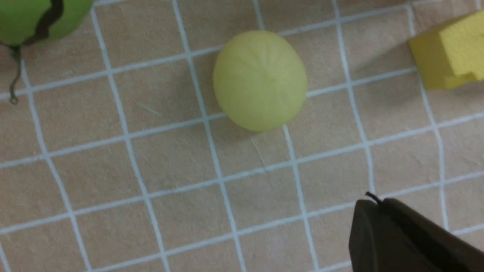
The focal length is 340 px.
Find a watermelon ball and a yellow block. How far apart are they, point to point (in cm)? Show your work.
Watermelon ball: at (259, 71), depth: about 18.1 cm
Yellow block: at (447, 47), depth: about 19.4 cm
Gap in the image plane: about 10.8 cm
Depth gap = 19.4 - 18.1 = 1.3 cm
Distance = sqrt(gap in the image plane^2 + depth gap^2) = sqrt(10.8^2 + 1.3^2) = 10.9 cm
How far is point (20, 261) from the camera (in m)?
0.21
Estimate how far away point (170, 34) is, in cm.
20.9
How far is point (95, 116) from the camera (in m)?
0.21
